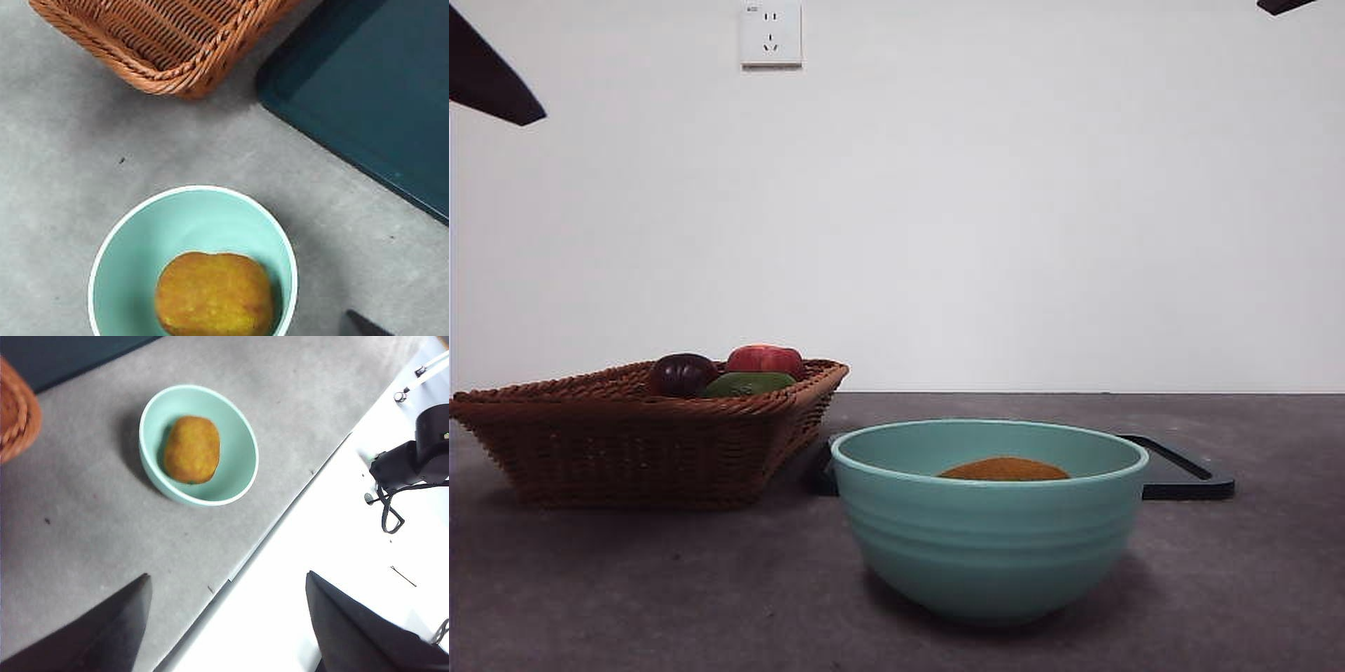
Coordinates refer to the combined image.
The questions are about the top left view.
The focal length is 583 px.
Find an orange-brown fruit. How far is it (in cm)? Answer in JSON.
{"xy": [215, 299], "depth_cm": 32.5}
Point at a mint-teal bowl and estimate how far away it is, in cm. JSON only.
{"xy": [126, 301], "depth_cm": 36.4}
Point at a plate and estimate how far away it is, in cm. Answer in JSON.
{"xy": [427, 89], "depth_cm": 38.7}
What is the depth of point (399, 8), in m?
0.422
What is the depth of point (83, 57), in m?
0.502
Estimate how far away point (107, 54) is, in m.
0.411
